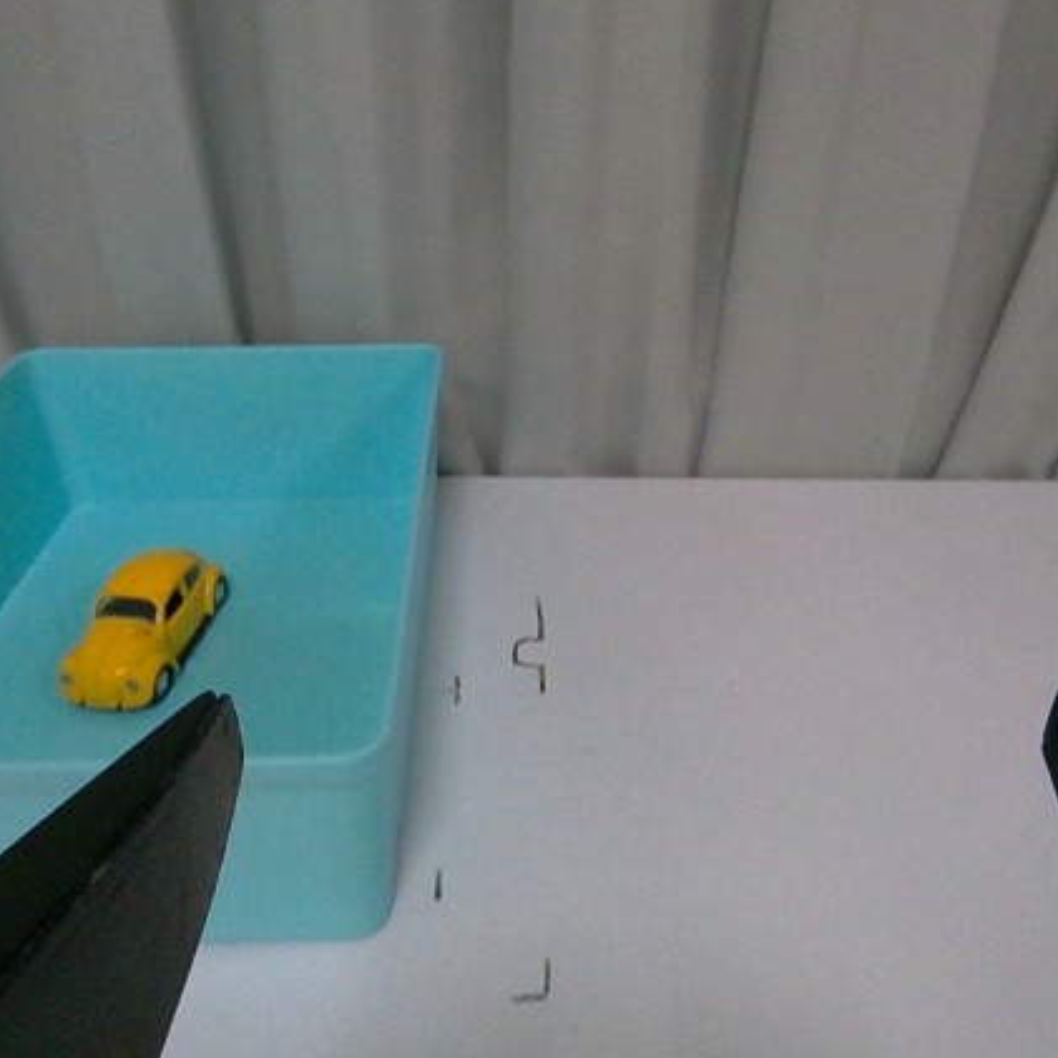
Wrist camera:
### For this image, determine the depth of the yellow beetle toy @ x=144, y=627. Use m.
0.446m

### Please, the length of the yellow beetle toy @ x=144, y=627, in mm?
82mm

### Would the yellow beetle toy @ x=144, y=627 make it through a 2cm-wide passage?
no

